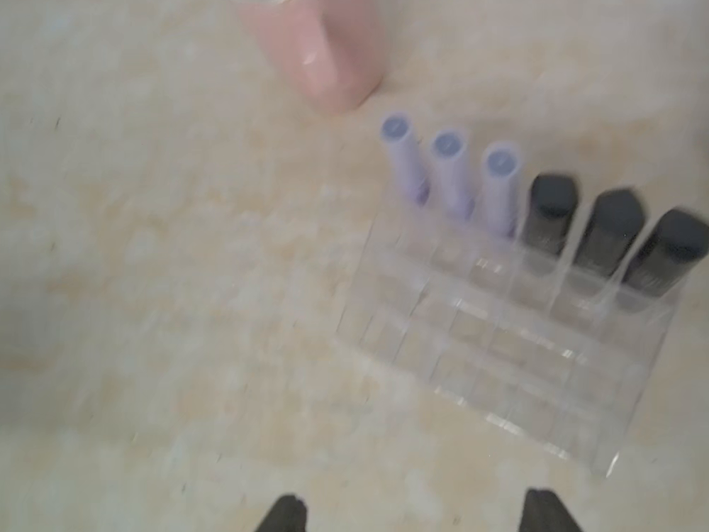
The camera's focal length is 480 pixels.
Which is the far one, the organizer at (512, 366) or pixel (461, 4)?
pixel (461, 4)

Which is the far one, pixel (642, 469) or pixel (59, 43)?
pixel (59, 43)

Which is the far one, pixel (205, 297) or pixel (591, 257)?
pixel (205, 297)

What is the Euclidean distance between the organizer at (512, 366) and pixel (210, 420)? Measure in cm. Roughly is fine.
18

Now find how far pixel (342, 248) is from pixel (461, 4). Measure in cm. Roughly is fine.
20

